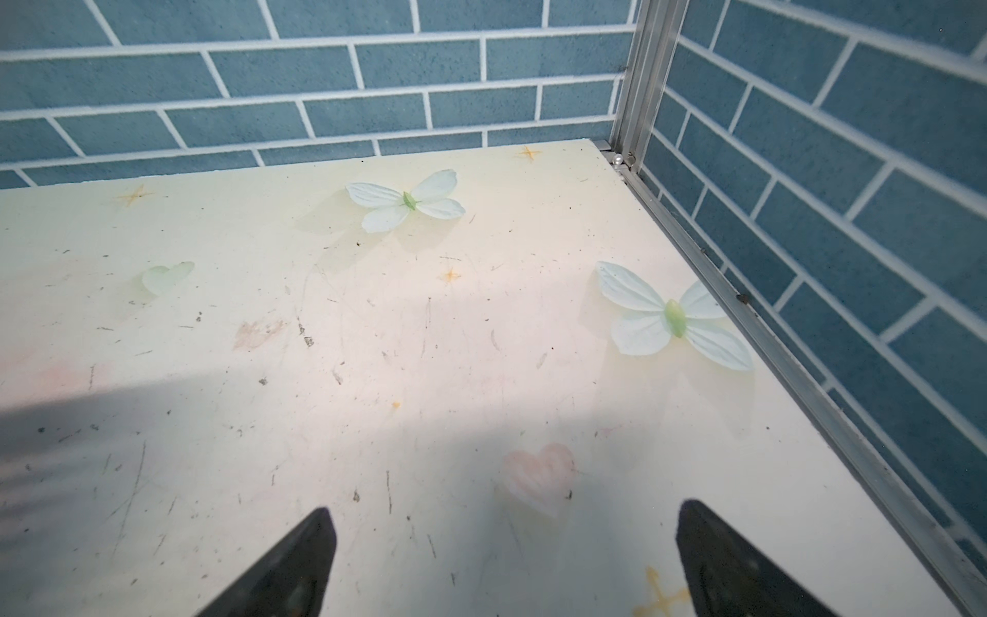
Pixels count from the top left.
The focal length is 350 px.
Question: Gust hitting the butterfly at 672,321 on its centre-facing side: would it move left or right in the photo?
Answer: right

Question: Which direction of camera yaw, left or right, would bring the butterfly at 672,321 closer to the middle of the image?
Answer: right

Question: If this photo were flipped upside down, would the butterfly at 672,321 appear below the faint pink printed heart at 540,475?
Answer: yes

